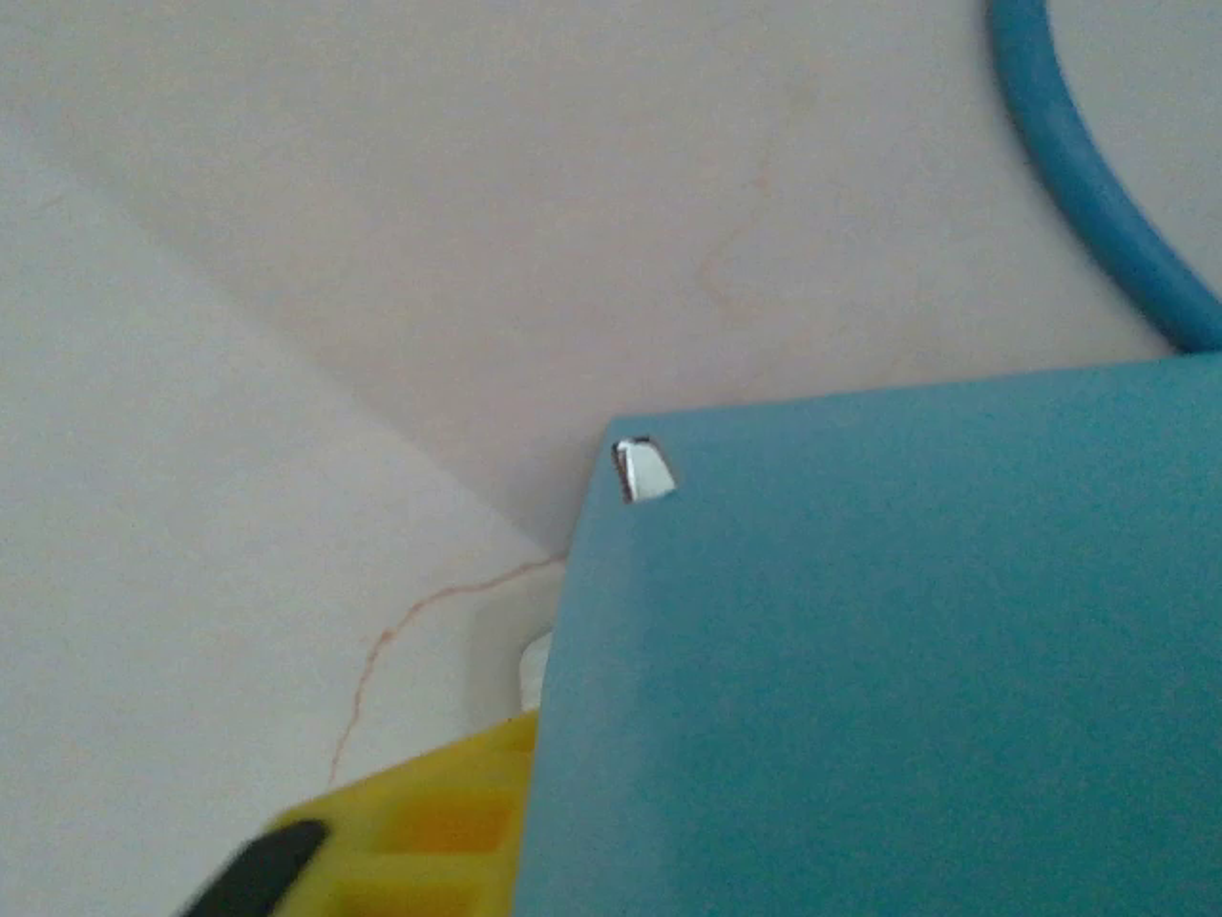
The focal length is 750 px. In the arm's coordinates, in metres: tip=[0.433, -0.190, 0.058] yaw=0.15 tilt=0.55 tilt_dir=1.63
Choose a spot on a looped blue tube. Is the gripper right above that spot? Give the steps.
Looped blue tube: pixel (1121, 239)
Where the gripper would land: (612, 679)
Offset right in the image ≈ 0.095 m
Offset up in the image ≈ 0.078 m
Image right, in the arm's axes = (cos(yaw), sin(yaw)) = (cos(0.15), sin(0.15)) = (0.989, 0.149)
Image up, in the arm's axes = (-sin(yaw), cos(yaw)) = (-0.149, 0.989)
Move = offset right · image right + offset up · image up = 0.095 · (0.989, 0.149) + 0.078 · (-0.149, 0.989) = (0.082, 0.091) m
Target = tip + move = (0.433, -0.190) + (0.082, 0.091) = (0.515, -0.099) m
Length of the move = √(0.082² + 0.091²) = 0.122 m
Lined up (within 0.02 m)? 0.122 ≥ 0.02, so no
